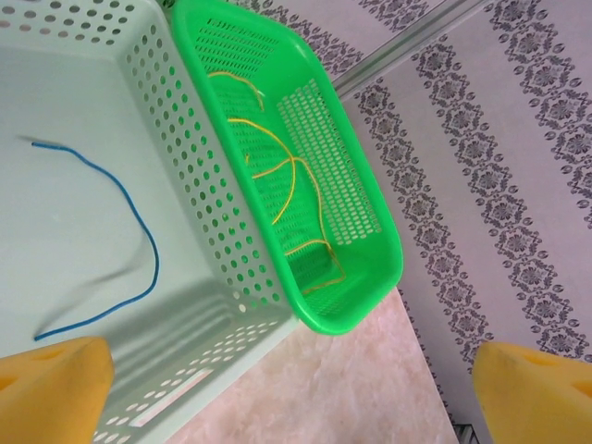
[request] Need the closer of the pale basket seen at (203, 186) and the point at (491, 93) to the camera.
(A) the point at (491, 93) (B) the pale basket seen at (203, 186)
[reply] B
